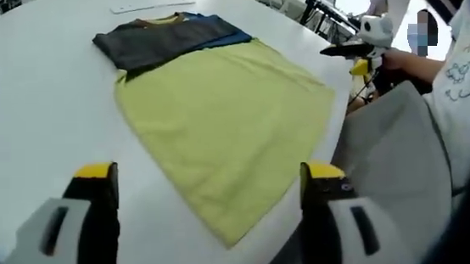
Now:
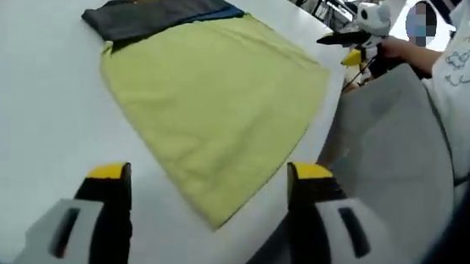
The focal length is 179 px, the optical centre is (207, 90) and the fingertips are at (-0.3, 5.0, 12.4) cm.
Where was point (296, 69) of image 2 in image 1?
[302, 92]
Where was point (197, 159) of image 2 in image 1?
[210, 185]
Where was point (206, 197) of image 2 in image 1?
[220, 219]
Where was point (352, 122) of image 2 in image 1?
[358, 137]
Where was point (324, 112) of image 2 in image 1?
[329, 134]
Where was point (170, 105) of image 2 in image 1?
[185, 136]
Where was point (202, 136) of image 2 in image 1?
[214, 164]
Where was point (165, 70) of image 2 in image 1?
[178, 101]
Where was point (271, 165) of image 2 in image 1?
[279, 187]
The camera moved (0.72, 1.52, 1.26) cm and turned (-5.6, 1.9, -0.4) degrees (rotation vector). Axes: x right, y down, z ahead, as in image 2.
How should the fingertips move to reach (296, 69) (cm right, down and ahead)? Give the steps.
Match in image 1: (302, 92)
Lens distortion: too large to triangulate
Depth by eye ≈ 29.4 cm
Right of the camera ≈ 16.0 cm
Down from the camera ≈ -3.8 cm
From the fingertips = (right, down, depth) - fingertips = (16.0, -3.8, 29.4) - (-0.3, 5.0, 12.4) = (16.3, -8.8, 17.0) cm
Would the fingertips close on that exact spot? no
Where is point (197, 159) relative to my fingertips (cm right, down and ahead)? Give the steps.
Match in image 1: (210, 185)
Lens distortion: too large to triangulate
Depth by eye ≈ 15.2 cm
Right of the camera ≈ -1.0 cm
Down from the camera ≈ 6.2 cm
From the fingertips = (right, down, depth) - fingertips = (-1.0, 6.2, 15.2) - (-0.3, 5.0, 12.4) = (-0.7, 1.2, 2.8) cm
Would the fingertips close on that exact spot? no
